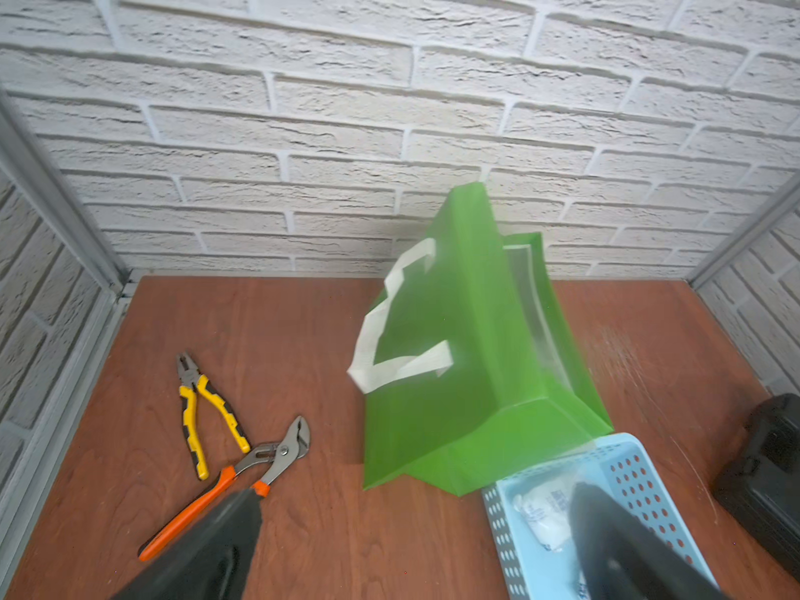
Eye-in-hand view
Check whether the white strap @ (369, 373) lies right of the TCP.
No
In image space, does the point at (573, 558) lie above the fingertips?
No.
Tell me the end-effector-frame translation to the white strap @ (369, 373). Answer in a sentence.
The hand-frame displacement from the fingertips to the white strap @ (369, 373) is 4.4 centimetres left, 10.4 centimetres down and 19.3 centimetres forward.
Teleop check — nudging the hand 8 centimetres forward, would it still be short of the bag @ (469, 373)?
Yes
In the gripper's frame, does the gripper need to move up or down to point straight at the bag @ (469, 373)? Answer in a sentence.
To aim directly at the bag @ (469, 373), the end effector must shift, in its own frame, down.
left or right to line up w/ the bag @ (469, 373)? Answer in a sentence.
In this image, the bag @ (469, 373) sits on the gripper's right.
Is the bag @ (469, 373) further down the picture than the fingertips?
No.
